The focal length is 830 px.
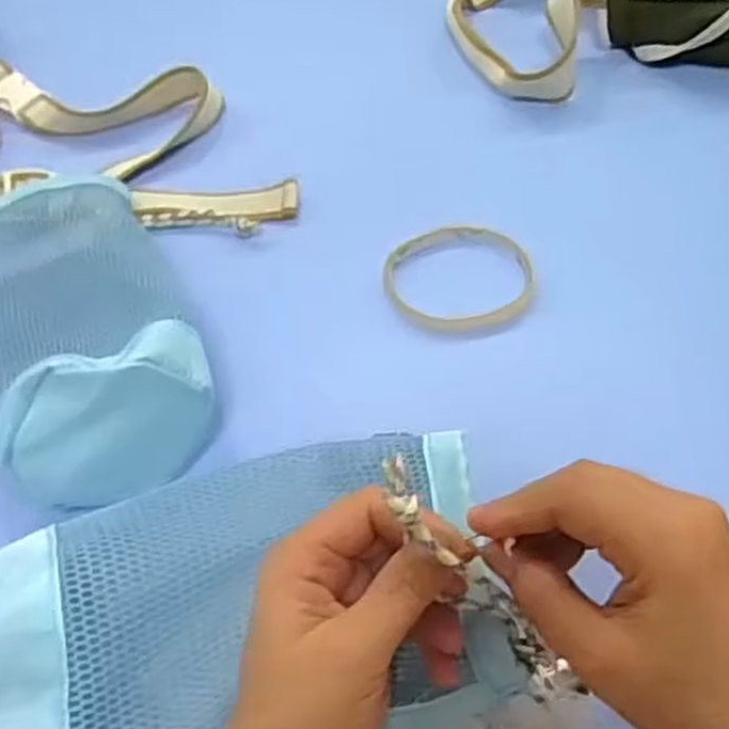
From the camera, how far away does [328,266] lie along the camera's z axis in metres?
0.535

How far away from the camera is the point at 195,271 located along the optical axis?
0.508 metres

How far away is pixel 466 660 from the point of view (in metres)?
0.309

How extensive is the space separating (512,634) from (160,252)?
1.025 feet

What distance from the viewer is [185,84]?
2.023 feet

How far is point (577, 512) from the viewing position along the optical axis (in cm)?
26.9

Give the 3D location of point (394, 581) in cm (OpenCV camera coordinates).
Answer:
(1.2, 7.3, 28.8)

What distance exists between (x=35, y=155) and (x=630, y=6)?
439 mm

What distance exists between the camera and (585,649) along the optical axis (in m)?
0.265

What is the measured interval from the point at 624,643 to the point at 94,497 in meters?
0.260

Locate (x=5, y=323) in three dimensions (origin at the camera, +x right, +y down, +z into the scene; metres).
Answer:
(-0.187, -0.023, 0.476)

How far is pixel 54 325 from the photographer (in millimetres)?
476

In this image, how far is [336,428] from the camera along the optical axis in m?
0.493

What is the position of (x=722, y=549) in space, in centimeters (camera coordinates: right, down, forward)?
(11.5, 5.9, 25.7)

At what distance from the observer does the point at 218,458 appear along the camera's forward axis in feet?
1.438

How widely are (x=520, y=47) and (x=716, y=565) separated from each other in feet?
1.566

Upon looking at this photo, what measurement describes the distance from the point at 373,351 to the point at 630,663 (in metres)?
0.287
